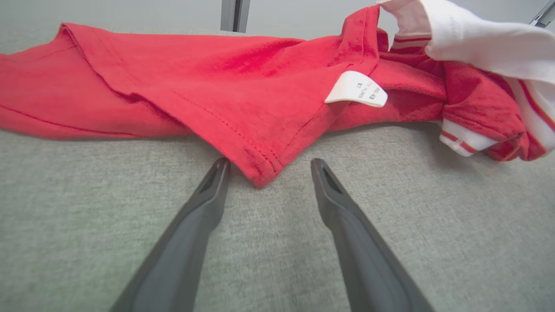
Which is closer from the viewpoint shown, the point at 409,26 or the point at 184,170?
the point at 184,170

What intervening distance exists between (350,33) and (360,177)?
123 millimetres

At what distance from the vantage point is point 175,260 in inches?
2.36

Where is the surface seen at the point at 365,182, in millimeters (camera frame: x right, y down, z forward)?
(54, 20, 128)

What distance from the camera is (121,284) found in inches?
2.89

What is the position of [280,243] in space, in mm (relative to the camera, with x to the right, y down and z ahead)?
(2, 42, 95)

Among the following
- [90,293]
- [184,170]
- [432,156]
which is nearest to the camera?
[90,293]

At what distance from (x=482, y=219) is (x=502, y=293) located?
0.044 metres

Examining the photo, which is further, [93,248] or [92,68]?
[92,68]

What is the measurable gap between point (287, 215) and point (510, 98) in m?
0.162

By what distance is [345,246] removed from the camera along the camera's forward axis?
66mm

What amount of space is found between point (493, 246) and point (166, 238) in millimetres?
178

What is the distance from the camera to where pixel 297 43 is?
0.632ft

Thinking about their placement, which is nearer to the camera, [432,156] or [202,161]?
[202,161]

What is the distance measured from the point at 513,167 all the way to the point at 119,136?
0.308 m

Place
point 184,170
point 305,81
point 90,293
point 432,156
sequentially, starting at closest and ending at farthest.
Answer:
point 90,293 < point 184,170 < point 305,81 < point 432,156

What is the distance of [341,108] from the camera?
129 mm

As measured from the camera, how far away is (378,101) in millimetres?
112

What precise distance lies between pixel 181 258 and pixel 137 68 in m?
0.142

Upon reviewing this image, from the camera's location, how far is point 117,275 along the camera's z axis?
7.5 cm

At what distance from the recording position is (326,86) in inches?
5.10

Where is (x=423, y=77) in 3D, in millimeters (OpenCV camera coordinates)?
(108, -53, 153)

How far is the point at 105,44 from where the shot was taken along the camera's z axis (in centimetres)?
15.5
